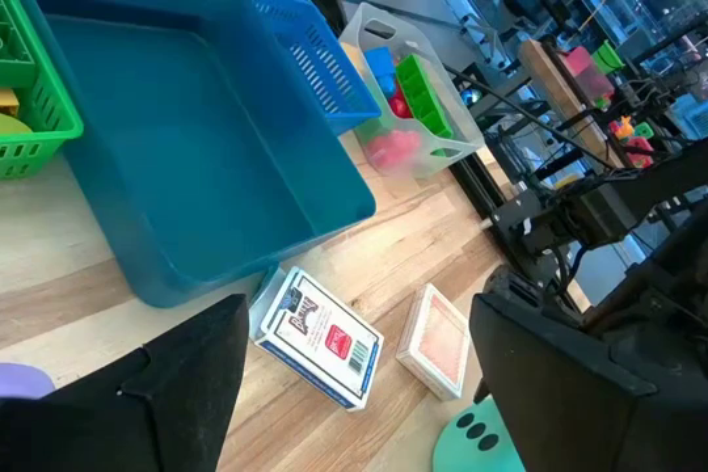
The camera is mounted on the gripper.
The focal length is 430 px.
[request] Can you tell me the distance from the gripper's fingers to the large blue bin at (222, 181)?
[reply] 26.1 cm.
